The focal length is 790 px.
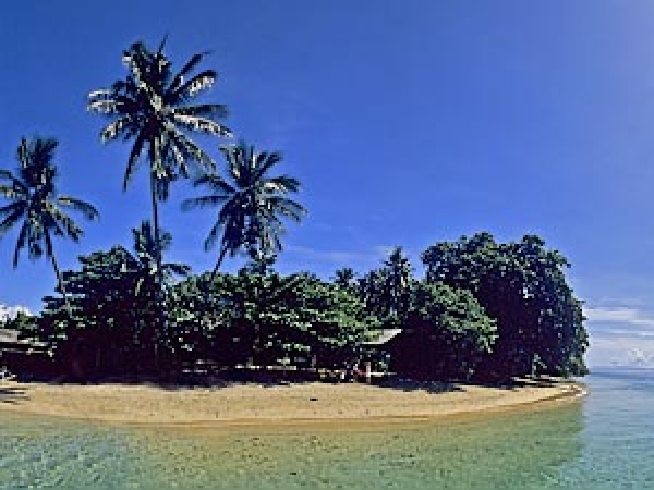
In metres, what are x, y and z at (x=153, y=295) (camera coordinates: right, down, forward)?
(-7.06, 2.05, 31.57)

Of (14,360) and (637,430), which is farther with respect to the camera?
(14,360)

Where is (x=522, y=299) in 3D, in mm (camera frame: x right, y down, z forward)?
(9858, 2853, 44100)

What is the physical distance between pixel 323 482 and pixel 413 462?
3.33m

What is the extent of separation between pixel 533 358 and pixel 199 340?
19374 millimetres

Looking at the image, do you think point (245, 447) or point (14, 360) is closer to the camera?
point (245, 447)

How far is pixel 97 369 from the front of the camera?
33053mm

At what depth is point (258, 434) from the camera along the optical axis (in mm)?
20910

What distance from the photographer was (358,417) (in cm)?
2628

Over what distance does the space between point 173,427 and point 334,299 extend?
14479 mm

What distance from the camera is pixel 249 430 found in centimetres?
2199

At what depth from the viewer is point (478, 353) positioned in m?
40.2

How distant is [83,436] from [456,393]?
18.5 meters

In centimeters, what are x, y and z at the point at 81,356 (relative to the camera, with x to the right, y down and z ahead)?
(-1052, 481, 3281)

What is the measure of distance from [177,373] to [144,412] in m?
7.47

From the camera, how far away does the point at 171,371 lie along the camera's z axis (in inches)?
1268

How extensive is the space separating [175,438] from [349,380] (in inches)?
617

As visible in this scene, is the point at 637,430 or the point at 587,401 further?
the point at 587,401

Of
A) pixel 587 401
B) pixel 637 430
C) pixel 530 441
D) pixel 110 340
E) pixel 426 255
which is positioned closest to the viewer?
pixel 530 441

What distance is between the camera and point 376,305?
197 feet

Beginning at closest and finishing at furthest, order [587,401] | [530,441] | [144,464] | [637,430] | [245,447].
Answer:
[144,464] < [245,447] < [530,441] < [637,430] < [587,401]

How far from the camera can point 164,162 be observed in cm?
3106

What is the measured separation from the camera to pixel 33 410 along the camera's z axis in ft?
82.4
